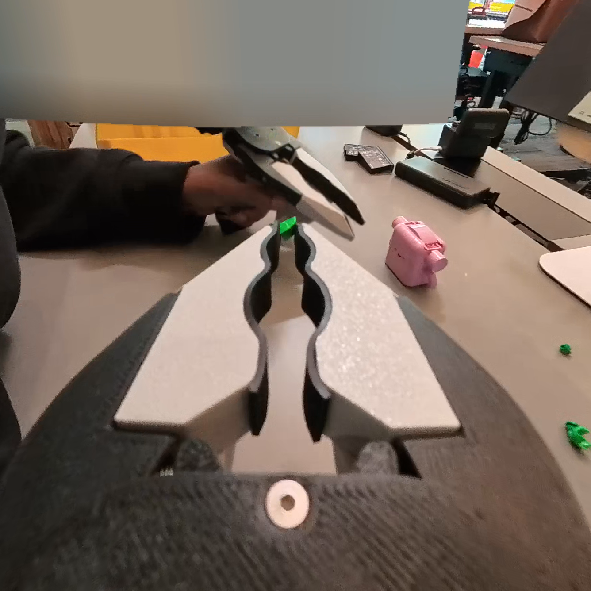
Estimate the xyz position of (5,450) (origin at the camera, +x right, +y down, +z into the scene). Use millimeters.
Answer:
(-162, 84, 208)

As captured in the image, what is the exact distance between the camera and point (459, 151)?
1.973 ft

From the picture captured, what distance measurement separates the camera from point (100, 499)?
5.7cm

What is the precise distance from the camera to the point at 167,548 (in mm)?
49

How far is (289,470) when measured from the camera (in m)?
0.231

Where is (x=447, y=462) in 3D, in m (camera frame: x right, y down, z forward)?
(0.025, 0.027, 0.063)

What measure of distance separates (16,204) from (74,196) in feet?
0.191

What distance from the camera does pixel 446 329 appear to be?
0.322 m

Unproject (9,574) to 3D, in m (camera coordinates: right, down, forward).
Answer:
(-0.037, 0.036, 0.050)

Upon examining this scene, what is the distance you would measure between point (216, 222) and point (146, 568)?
1.335 ft

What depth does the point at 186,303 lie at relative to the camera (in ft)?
0.302

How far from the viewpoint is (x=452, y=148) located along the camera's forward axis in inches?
23.46

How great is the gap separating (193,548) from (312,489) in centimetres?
1.7

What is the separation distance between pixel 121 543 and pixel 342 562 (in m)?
0.028

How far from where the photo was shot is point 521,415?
7.0 cm

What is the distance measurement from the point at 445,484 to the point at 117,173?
39.2cm

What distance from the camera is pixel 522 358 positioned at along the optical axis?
0.305 metres
